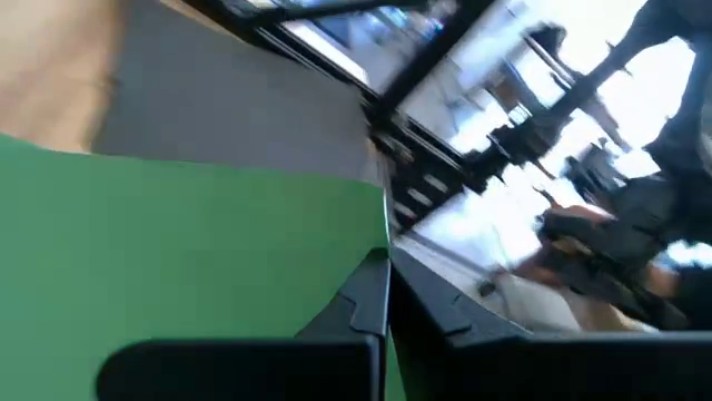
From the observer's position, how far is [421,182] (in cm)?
63.1

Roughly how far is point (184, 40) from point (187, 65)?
4.2cm

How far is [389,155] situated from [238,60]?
25.6 cm

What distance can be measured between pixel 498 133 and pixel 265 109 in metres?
0.391

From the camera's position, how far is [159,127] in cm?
30.1

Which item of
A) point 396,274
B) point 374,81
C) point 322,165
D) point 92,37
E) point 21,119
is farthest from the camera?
point 374,81

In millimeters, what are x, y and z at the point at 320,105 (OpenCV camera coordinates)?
(-52, -135, 495)

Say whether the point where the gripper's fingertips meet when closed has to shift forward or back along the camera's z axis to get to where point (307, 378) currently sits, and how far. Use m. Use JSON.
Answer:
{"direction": "back", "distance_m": 0.073}

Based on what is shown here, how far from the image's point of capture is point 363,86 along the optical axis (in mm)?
561

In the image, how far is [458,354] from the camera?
0.173ft

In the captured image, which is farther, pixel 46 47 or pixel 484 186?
pixel 484 186

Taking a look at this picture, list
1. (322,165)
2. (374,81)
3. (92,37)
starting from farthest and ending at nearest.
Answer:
(374,81) > (322,165) > (92,37)

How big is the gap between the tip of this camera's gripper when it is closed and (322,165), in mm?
319

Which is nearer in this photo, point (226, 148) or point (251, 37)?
point (226, 148)

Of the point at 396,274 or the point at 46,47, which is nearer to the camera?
the point at 396,274

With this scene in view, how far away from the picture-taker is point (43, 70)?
0.263m

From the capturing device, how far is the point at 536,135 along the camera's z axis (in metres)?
0.559

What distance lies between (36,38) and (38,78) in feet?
0.144

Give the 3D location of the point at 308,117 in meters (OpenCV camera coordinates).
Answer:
(-0.063, -0.109, 0.458)

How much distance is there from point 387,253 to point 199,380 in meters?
0.069

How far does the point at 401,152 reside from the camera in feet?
1.938

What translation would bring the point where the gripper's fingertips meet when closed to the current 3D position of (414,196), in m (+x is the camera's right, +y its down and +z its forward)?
(0.091, -0.032, 0.544)

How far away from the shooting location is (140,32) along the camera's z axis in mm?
351

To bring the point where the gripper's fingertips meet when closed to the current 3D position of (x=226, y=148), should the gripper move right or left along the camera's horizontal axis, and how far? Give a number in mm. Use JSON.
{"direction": "left", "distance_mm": 133}

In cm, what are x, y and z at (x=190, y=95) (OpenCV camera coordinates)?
(-16.2, -10.5, 34.7)

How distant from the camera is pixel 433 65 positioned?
1.613 feet

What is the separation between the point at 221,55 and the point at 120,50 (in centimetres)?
11.5
